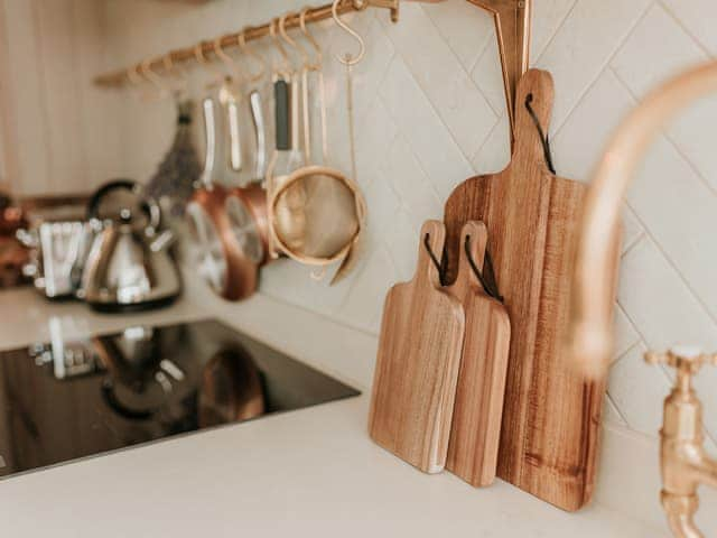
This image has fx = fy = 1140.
When the copper saucepan at (230, 218) is compared to the wooden board handle at (525, 122), the one with the greater longest dimension is the copper saucepan.
Depth comparison of the black leather cord at (540, 133) and the kettle handle at (126, 186): the farther is the kettle handle.
The actual distance between the copper saucepan at (230, 218) and the black leather cord at (540, 133) is close to 2 ft.
